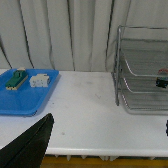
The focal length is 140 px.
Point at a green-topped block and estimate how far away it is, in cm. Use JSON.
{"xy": [16, 78], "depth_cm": 61.9}
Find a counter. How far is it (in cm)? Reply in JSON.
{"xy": [88, 105], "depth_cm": 52.5}
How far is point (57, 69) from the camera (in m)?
0.755
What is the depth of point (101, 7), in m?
0.575
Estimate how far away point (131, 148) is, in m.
0.373
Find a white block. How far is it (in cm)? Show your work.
Position in the image: (40, 80)
Edges: (29, 80), (49, 80)
Size in the image = 49 − 29 = 20 px
Actual size ≈ 8.6 cm
Distance = focal length × actual size / size in the image = 140 × 8.6 / 20 = 60.2 cm
